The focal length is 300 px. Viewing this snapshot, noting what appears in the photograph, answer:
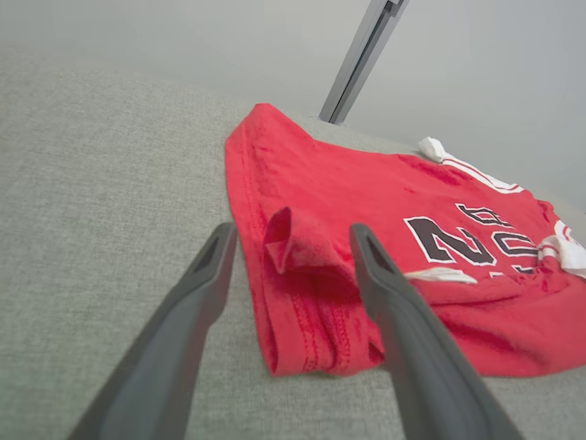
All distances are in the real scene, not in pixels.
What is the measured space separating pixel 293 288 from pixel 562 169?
1.057m

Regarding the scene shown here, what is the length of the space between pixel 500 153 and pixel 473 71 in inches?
10.93

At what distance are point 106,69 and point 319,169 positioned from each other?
0.221 m

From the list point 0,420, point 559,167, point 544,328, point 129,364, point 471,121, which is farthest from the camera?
point 559,167

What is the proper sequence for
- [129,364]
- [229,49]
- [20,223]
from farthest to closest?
[229,49], [20,223], [129,364]

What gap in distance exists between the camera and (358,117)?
667 millimetres

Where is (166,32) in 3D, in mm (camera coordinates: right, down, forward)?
(-220, -327, 509)

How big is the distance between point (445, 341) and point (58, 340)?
135 millimetres

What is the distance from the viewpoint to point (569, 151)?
776mm

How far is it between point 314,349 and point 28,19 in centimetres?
68.6

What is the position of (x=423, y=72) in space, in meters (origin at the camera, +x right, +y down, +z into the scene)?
(0.273, -0.308, 0.600)

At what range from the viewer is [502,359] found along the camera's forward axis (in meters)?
0.171

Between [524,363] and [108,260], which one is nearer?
[108,260]

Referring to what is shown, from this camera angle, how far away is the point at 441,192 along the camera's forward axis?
0.299 m

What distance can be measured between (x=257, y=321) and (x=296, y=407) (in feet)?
0.131

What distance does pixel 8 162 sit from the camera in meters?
0.160

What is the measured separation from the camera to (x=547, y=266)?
0.250m

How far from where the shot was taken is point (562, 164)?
0.809 meters

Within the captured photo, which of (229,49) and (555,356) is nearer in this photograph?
(555,356)

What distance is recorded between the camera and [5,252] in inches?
5.09

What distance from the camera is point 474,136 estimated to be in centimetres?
72.2

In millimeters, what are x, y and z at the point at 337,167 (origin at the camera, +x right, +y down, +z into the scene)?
(41, -47, 262)

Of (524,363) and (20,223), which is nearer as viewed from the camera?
(20,223)
